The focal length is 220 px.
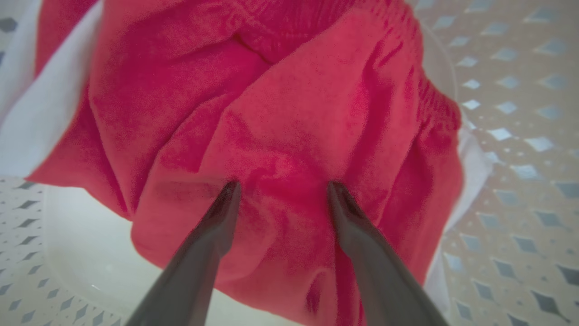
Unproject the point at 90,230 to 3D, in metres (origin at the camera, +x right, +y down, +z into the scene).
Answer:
(-0.128, 0.047, 0.138)

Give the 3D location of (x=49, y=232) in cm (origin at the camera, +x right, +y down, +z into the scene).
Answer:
(-14.4, 4.5, 12.5)

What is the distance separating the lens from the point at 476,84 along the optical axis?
0.495ft

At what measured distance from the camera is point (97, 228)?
13.9cm

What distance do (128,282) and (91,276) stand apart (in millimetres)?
25

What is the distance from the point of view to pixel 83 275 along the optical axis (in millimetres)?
148

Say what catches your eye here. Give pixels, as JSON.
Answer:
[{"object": "soft red clothing", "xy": [289, 103]}]

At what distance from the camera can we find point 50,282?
136mm

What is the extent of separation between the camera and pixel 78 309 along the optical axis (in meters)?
0.151

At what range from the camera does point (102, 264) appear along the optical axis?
149 millimetres

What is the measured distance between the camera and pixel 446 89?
155 mm

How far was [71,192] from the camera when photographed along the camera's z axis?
0.410 feet

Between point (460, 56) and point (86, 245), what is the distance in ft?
0.926

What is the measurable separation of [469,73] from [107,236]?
27.1 centimetres
